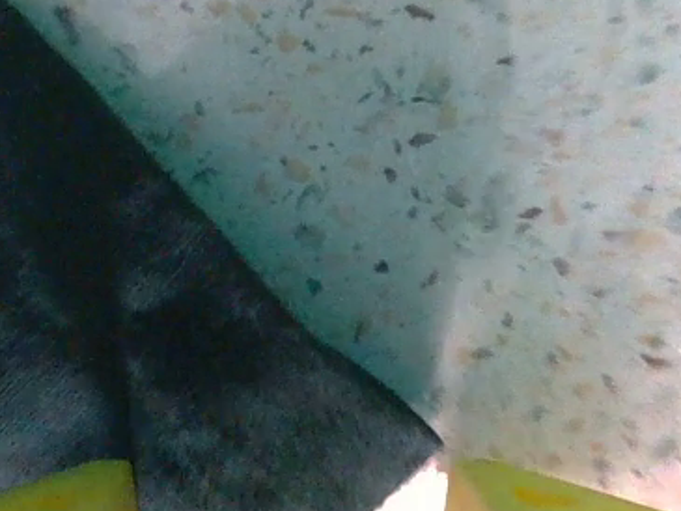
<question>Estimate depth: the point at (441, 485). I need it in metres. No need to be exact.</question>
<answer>roughly 0.10m</answer>
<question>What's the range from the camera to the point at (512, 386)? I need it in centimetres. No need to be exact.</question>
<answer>roughly 10cm</answer>
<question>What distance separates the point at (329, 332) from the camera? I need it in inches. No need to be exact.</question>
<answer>roughly 4in</answer>
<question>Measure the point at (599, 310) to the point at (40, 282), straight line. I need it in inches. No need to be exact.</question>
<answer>roughly 3in</answer>
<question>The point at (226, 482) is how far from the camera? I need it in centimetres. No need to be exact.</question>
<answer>roughly 10cm</answer>
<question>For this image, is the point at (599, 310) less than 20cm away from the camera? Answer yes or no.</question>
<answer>yes</answer>
